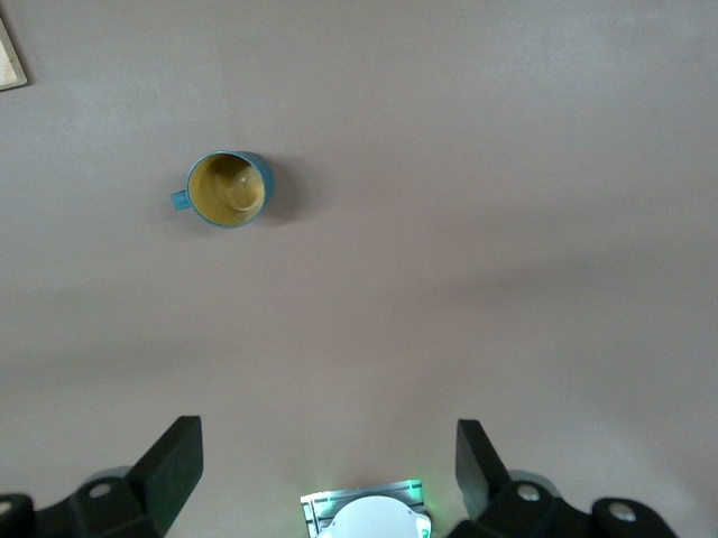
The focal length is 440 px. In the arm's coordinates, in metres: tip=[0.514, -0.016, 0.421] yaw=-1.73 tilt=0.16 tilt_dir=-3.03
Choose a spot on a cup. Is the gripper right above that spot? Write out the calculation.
Cup: at (230, 184)
Spot straight below the gripper: (336, 231)
Error right in the picture ≈ -0.132 m
Error up in the picture ≈ 0.064 m
Picture right, in the arm's axes = (cos(yaw), sin(yaw)) = (cos(-1.73), sin(-1.73)) = (-0.159, -0.987)
Picture up, in the arm's axes = (-sin(yaw), cos(yaw)) = (0.987, -0.159)
Move = error right × picture right + error up × picture up = -0.132 × (-0.159, -0.987) + 0.064 × (0.987, -0.159) = (0.084, 0.120) m
New position = tip + move = (0.514, -0.016) + (0.084, 0.120) = (0.598, 0.104) m
Length of the move = √(0.084² + 0.120²) = 0.146 m
Lined up (within 0.02 m)? 0.146 ≥ 0.02, so no
